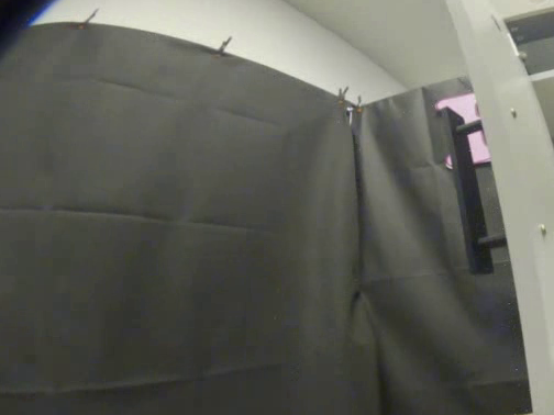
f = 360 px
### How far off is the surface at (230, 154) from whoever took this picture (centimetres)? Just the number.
111.3

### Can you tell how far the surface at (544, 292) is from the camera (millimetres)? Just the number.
148

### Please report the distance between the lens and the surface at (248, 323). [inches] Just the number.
36.1

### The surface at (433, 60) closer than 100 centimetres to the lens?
No.

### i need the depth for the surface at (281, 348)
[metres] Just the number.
0.925

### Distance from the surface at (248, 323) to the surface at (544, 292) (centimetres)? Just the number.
85.6

